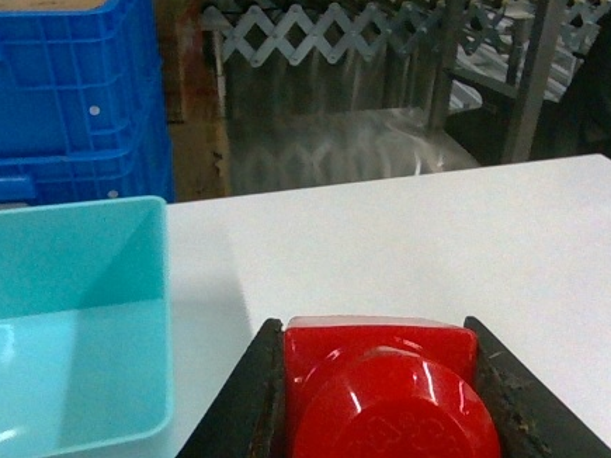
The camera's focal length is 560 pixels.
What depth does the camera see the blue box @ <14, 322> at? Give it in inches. Around 18.6 inches.
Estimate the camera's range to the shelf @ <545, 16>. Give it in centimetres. About 102.6 centimetres.
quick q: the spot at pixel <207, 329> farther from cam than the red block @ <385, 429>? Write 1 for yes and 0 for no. 1
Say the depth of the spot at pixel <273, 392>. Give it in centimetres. About 8.0 centimetres.
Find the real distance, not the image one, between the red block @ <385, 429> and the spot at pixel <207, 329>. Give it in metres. About 0.413 metres.
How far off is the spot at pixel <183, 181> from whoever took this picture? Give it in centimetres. Roughly 113.9 centimetres from the viewpoint.
